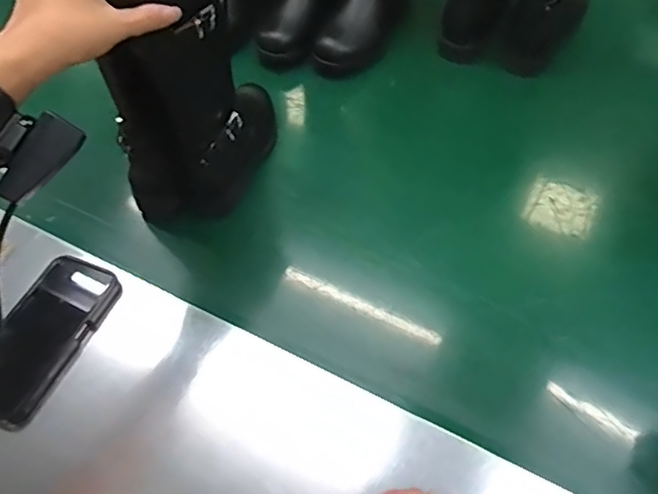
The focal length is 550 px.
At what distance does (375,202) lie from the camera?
948mm

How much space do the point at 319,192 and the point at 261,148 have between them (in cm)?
24.4

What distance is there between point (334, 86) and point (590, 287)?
0.517 m

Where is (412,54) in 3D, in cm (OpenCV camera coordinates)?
(12.5, -28.7, 82.2)

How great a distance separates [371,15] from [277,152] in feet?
0.810

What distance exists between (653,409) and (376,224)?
19.84 inches

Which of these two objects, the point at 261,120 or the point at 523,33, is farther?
the point at 523,33

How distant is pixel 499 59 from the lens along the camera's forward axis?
31.44 inches

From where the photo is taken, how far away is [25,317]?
1.854 feet

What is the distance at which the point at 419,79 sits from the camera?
2.741 feet

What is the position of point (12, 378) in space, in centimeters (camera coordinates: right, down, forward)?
(-29.3, 12.2, 52.7)

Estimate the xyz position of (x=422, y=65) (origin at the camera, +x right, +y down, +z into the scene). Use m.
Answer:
(0.141, -0.273, 0.827)

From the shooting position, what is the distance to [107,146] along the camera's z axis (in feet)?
2.983

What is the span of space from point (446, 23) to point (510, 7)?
0.088 metres

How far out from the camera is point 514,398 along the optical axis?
97.4 centimetres

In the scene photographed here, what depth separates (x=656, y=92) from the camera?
39.36 inches

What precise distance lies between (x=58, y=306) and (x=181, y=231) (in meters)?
0.162

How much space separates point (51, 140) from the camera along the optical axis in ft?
1.328

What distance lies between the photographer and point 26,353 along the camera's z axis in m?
0.542

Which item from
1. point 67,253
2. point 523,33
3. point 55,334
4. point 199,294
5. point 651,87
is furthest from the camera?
point 651,87

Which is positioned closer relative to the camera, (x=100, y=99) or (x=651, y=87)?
(x=100, y=99)

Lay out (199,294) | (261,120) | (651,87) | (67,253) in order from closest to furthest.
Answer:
1. (67,253)
2. (261,120)
3. (199,294)
4. (651,87)
